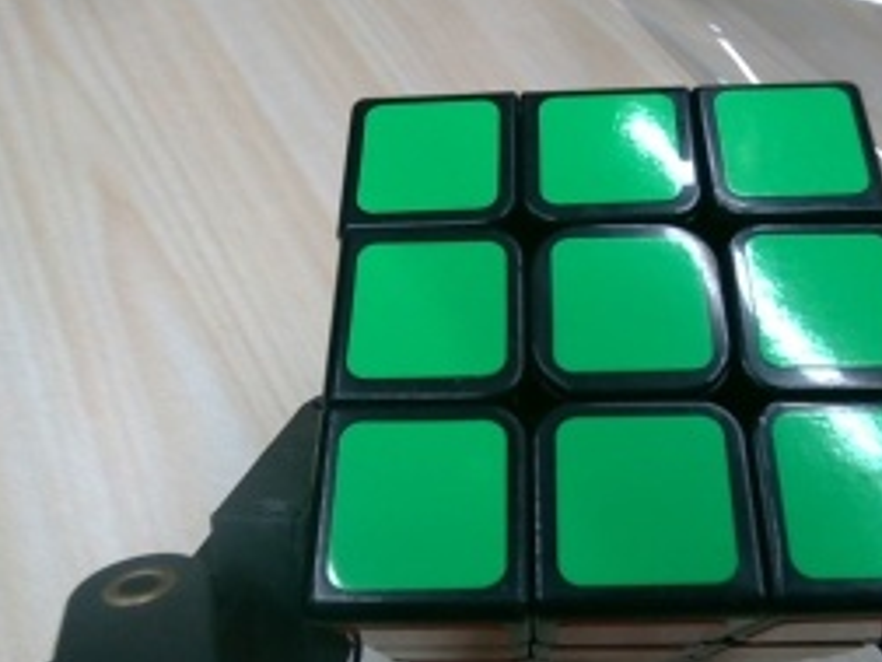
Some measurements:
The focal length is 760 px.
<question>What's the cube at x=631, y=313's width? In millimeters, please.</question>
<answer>15 millimeters.</answer>
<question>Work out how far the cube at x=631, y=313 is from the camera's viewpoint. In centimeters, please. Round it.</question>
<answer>6 centimeters.</answer>
